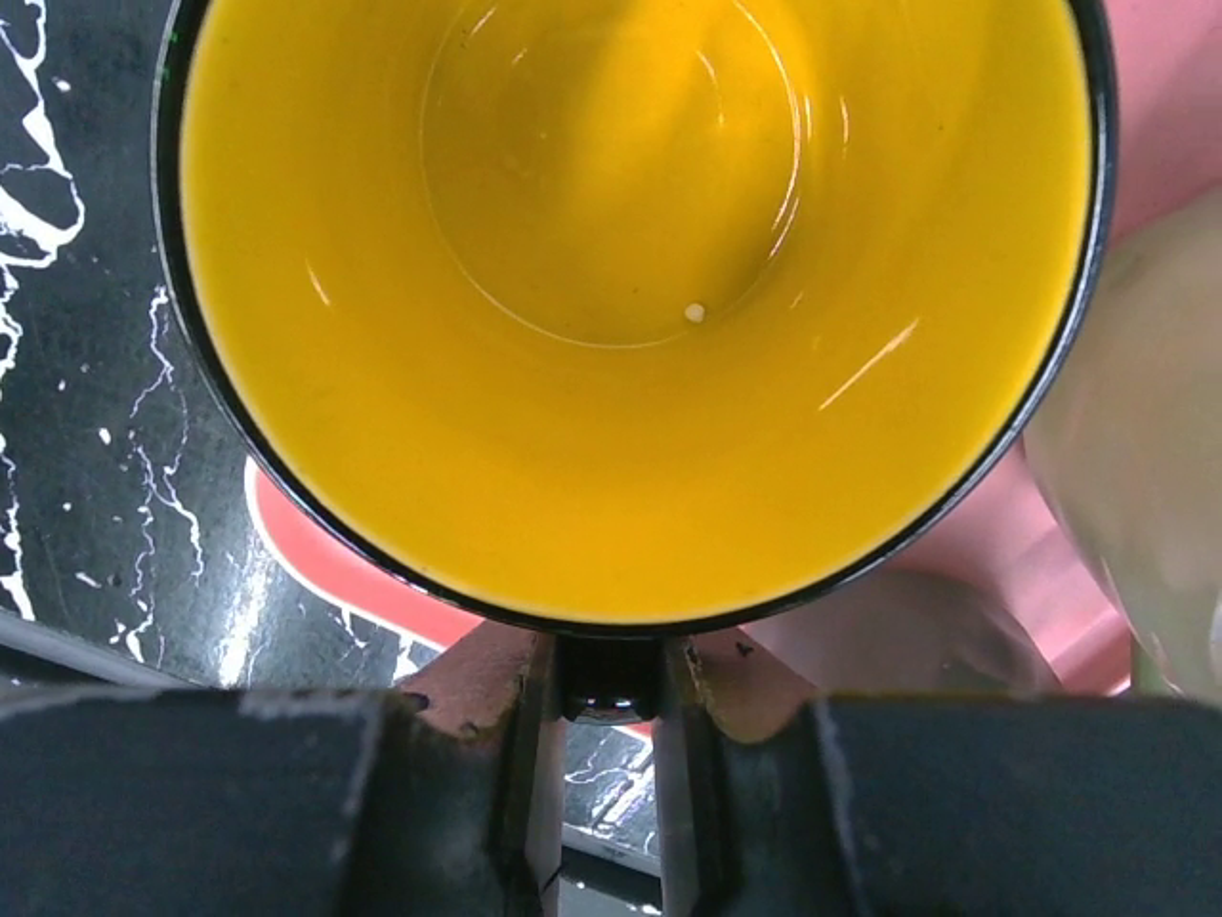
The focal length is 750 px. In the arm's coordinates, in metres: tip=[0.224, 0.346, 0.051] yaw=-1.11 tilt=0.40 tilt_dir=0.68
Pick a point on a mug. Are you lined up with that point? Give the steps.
Mug: at (611, 287)
Going straight down, the gripper lands at: (625, 471)
Gap right in the picture ~ 0.000 m
Gap up in the picture ~ 0.052 m
Picture right, in the arm's axes = (cos(yaw), sin(yaw)) = (cos(-1.11), sin(-1.11)) = (0.445, -0.896)
Picture up, in the arm's axes = (-sin(yaw), cos(yaw)) = (0.896, 0.445)
Move = gap right * picture right + gap up * picture up = 0.000 * (0.445, -0.896) + 0.052 * (0.896, 0.445) = (0.047, 0.023) m
New position = tip + move = (0.224, 0.346) + (0.047, 0.023) = (0.271, 0.369) m
Distance to move = sqrt(0.047**2 + 0.023**2) = 0.052 m
Lined up (within 0.02 m)? 0.052 >= 0.02, so no
